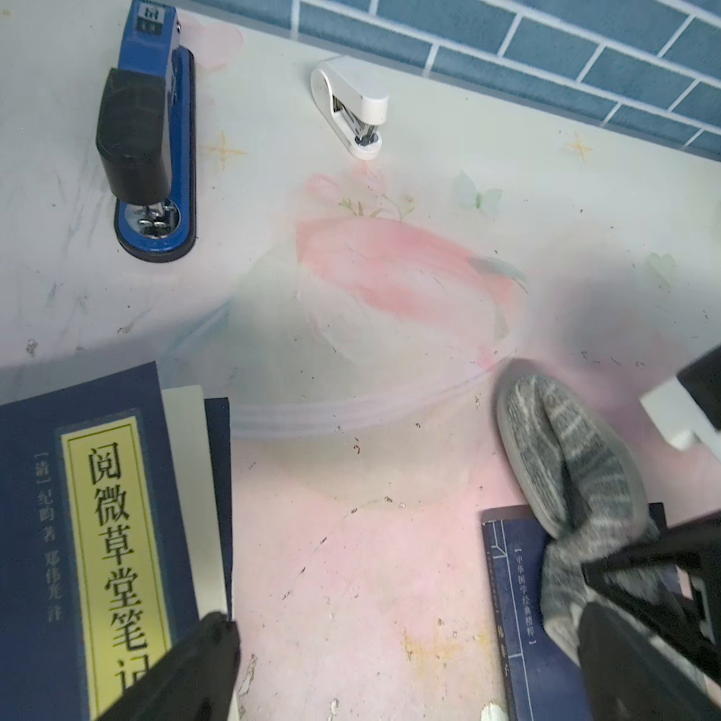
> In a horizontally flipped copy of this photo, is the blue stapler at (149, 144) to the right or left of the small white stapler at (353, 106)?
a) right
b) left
a
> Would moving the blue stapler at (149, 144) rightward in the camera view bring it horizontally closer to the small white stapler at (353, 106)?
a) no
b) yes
b
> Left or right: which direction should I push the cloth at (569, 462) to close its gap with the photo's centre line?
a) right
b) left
b
